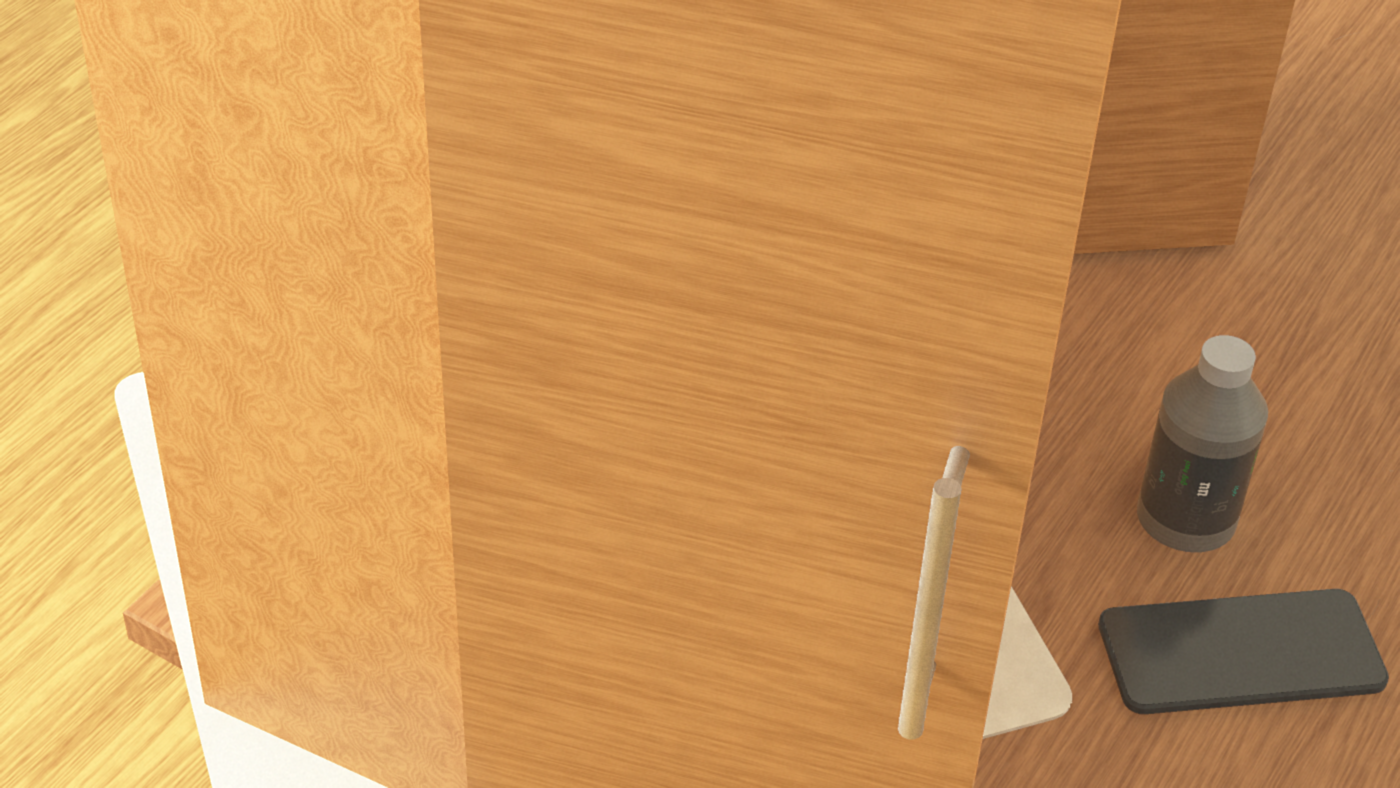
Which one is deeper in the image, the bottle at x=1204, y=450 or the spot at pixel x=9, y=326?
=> Probably the spot at pixel x=9, y=326.
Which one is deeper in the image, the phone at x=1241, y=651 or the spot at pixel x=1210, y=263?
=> Probably the spot at pixel x=1210, y=263.
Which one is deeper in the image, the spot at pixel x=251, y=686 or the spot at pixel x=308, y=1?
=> Probably the spot at pixel x=251, y=686.
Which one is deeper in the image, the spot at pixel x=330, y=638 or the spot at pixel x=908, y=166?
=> Probably the spot at pixel x=330, y=638.
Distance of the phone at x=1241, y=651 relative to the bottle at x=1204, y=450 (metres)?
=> About 0.12 m.
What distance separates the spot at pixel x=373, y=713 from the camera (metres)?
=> 1.23 m or so.
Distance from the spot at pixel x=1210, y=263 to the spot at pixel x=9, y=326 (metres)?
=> 1.61 m
